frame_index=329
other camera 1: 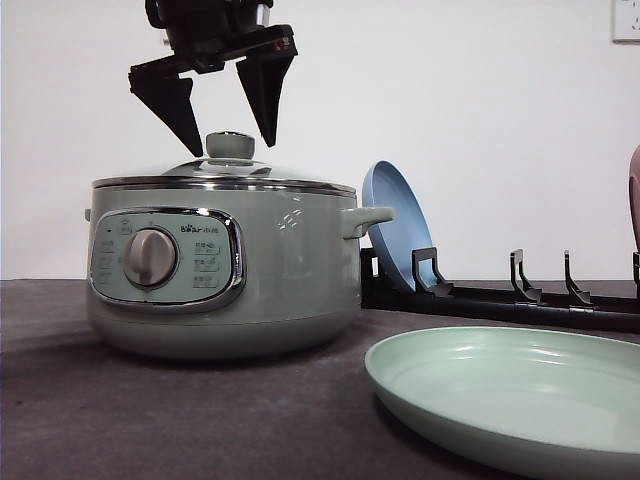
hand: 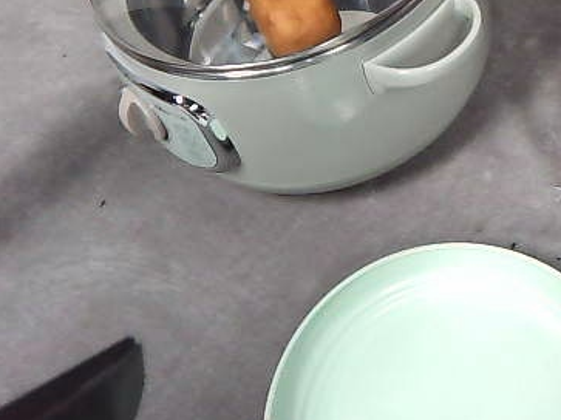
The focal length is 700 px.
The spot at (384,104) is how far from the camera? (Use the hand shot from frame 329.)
About 38.9 cm.
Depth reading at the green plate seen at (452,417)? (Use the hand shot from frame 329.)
About 37.0 cm.
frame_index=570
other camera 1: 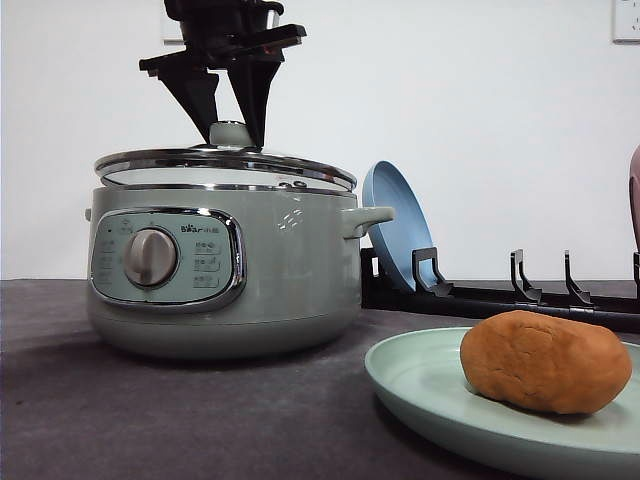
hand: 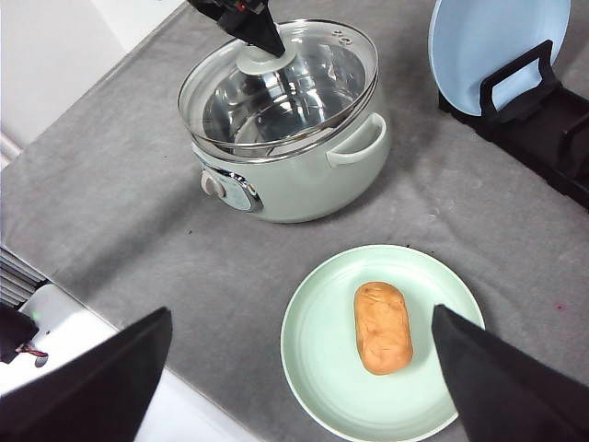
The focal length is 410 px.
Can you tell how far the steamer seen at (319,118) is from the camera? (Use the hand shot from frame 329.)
About 38.9 cm.
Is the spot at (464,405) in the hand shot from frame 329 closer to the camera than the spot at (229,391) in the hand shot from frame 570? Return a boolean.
True
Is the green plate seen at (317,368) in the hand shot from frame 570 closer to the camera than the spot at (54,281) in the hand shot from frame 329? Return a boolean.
True
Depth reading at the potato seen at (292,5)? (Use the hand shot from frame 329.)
About 44.5 cm.
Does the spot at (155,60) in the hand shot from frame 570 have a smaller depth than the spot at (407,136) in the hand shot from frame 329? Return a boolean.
False
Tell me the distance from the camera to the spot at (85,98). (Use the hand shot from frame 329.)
About 60.5 cm.
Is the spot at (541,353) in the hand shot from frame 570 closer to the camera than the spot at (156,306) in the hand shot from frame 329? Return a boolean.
True
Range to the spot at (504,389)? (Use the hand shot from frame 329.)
About 36.8 cm.
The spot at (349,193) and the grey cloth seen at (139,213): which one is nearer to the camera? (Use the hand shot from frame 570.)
The spot at (349,193).
